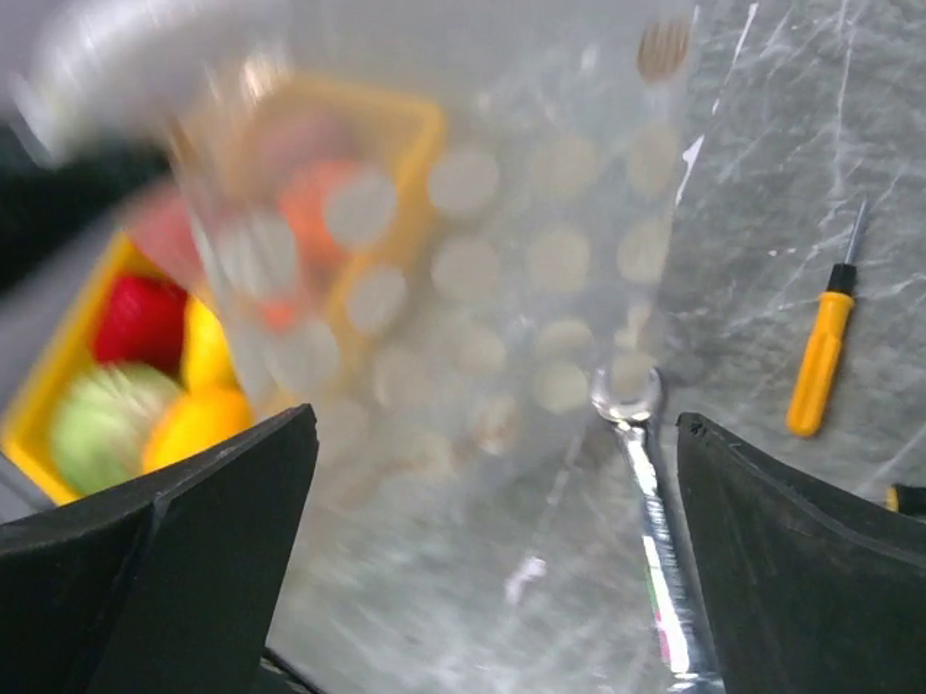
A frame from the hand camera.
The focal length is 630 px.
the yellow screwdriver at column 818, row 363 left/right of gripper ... Right.
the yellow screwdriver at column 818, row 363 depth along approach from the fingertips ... 13 centimeters.
